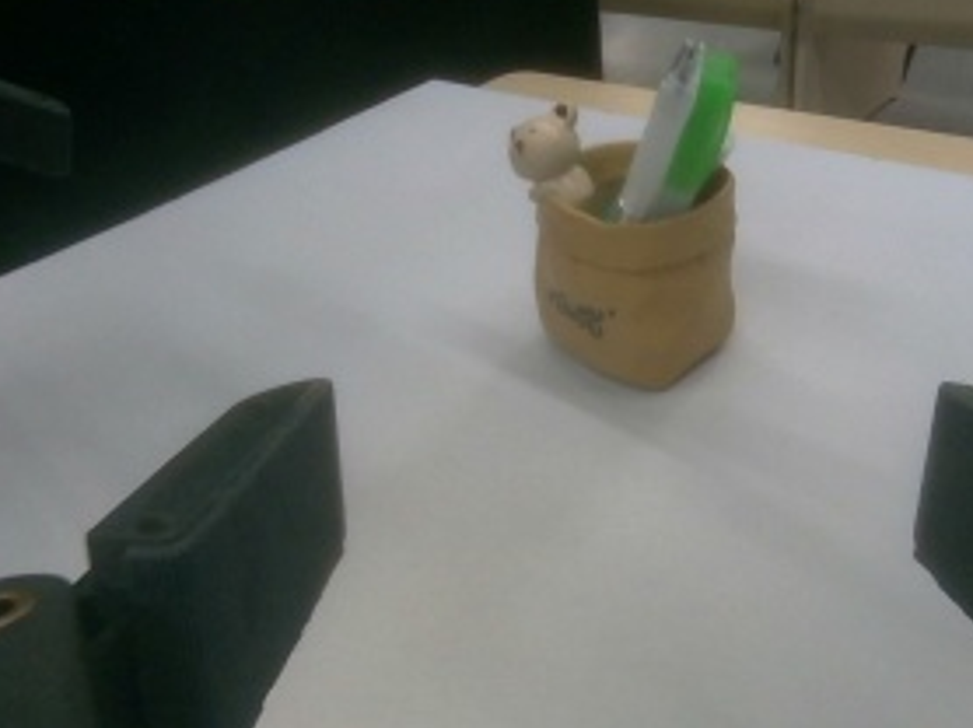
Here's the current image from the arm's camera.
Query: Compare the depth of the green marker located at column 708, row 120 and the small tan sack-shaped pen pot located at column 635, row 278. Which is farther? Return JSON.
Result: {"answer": "small tan sack-shaped pen pot"}
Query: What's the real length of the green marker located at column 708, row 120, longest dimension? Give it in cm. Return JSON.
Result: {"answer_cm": 5.6}
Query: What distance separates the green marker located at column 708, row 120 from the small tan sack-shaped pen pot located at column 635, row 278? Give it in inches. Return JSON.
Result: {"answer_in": 2.4}
